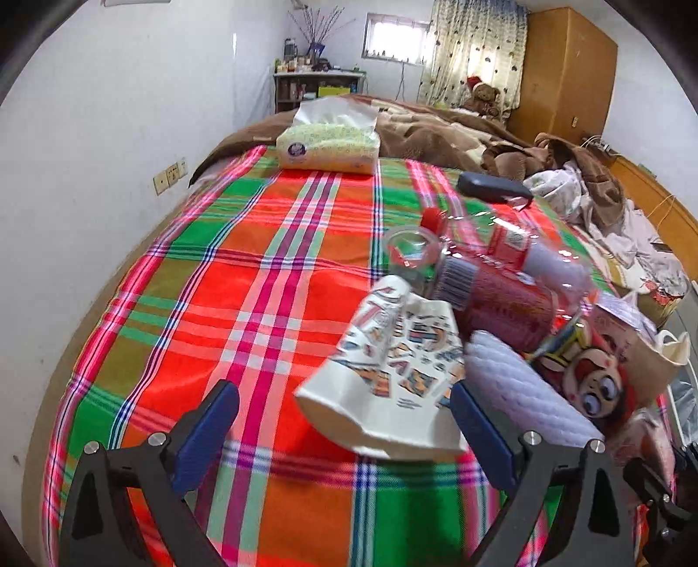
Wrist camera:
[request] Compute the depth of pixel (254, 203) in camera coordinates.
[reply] 25.8 centimeters
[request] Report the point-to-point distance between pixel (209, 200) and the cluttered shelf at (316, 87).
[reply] 226.1 centimeters
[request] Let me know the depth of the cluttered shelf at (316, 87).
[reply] 171.0 centimeters
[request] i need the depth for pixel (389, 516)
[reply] 9.5 centimeters
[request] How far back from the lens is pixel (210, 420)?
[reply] 8.3 centimeters
